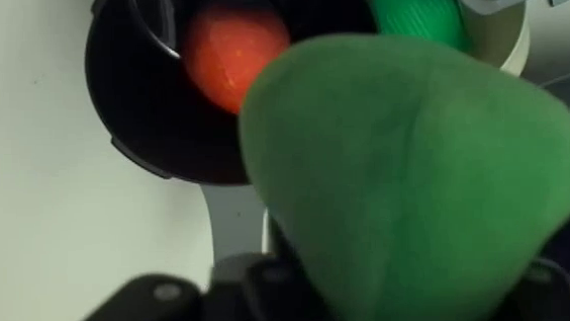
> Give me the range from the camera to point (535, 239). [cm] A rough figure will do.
13 cm
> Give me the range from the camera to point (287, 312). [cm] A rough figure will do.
12 cm
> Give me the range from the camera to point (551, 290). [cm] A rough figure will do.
13 cm
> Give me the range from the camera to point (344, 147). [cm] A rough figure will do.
14 cm
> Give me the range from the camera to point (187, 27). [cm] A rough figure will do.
31 cm
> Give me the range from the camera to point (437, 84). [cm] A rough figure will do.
14 cm
